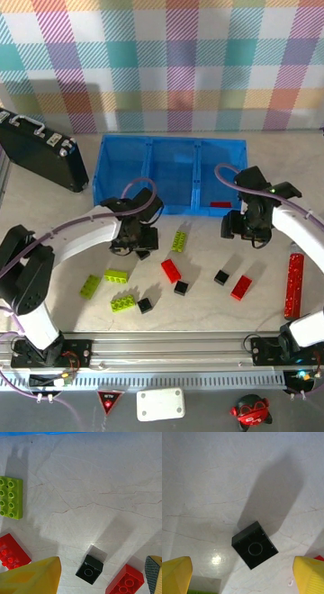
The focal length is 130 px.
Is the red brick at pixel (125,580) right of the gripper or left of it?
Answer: right
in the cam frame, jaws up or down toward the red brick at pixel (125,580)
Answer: down
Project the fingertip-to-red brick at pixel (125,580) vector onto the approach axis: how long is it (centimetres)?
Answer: 6.7
